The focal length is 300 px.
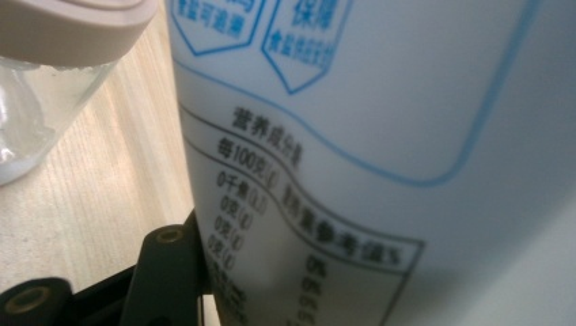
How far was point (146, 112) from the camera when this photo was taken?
0.611 ft

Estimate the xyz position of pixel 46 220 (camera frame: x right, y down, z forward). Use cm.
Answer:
(-9.6, 2.3, 11.7)

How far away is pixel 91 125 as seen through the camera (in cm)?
15.2

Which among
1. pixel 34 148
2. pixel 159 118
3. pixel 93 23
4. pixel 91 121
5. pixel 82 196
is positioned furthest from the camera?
pixel 159 118

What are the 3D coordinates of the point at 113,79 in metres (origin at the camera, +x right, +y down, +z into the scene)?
(-0.106, -0.051, 0.179)

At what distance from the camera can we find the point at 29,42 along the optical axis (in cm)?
6.1

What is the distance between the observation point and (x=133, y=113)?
0.178 metres

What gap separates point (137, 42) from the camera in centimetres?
21.4

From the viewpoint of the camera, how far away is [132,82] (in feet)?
0.626

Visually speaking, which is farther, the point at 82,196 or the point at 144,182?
the point at 144,182

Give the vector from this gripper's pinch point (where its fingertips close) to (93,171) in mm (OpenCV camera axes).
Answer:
(-102, -2, 28)

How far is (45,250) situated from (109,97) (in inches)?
3.68

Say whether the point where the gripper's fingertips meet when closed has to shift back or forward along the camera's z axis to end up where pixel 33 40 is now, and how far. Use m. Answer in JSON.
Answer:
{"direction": "back", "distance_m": 0.051}

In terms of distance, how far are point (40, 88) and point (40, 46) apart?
18 millimetres

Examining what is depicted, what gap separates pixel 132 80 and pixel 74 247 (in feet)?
0.377

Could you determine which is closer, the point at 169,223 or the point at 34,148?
the point at 34,148

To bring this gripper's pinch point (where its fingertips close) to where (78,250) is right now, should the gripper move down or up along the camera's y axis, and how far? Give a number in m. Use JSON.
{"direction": "down", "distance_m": 0.029}

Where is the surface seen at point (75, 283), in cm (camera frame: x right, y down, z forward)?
(-8.2, 4.7, 11.3)

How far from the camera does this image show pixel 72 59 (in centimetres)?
7.0

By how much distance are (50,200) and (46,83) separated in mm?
68

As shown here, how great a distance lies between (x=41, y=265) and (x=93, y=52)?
0.282 ft

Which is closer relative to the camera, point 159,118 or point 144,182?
point 144,182

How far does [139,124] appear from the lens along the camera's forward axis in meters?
0.177

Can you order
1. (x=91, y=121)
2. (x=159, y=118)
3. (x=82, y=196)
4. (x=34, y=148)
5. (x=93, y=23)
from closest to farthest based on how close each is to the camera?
(x=93, y=23) < (x=34, y=148) < (x=82, y=196) < (x=91, y=121) < (x=159, y=118)

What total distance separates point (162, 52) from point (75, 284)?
0.587 feet

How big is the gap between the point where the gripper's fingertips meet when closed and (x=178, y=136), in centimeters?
12.0

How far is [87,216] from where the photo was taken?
12.9 centimetres
